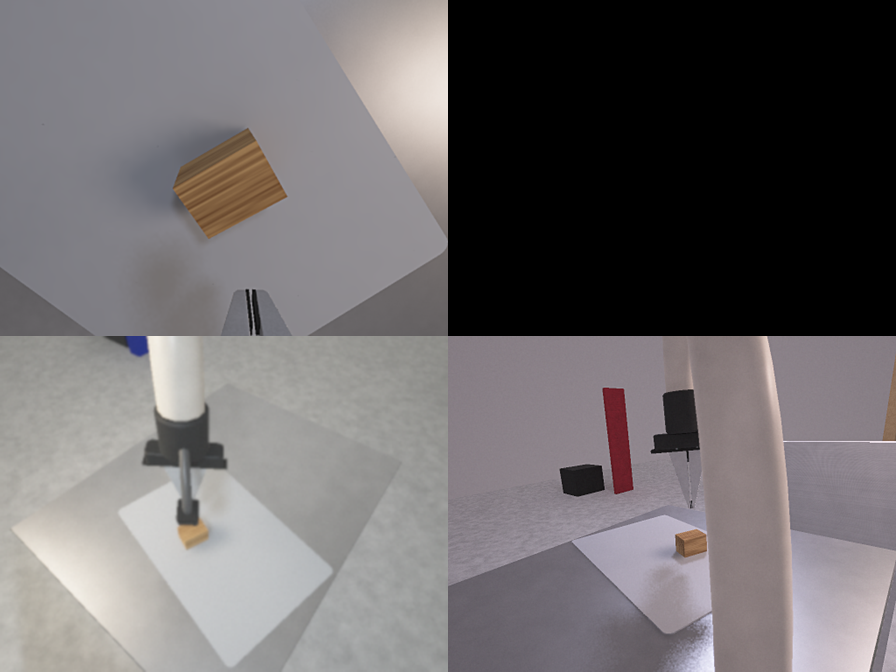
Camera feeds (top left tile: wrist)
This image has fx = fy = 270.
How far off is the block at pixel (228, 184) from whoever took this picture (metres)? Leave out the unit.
0.14
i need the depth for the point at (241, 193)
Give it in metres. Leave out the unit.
0.15
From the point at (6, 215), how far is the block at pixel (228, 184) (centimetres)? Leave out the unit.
15
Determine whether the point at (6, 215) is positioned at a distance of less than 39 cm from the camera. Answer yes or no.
Yes
